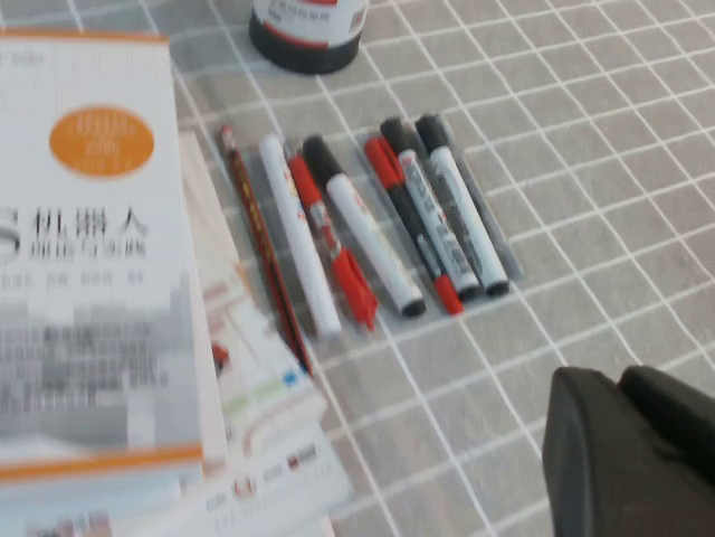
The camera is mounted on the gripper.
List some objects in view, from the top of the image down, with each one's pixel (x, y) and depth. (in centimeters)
1. black and white bottle: [313, 37]; 46.4 cm
2. red pen: [383, 160]; 45.0 cm
3. dark red pencil: [264, 245]; 40.5 cm
4. white marker: [478, 247]; 42.5 cm
5. white marker: [311, 272]; 39.3 cm
6. white marker: [464, 280]; 41.1 cm
7. white marker: [407, 297]; 39.5 cm
8. red pen: [363, 304]; 39.2 cm
9. paper booklet: [98, 370]; 28.9 cm

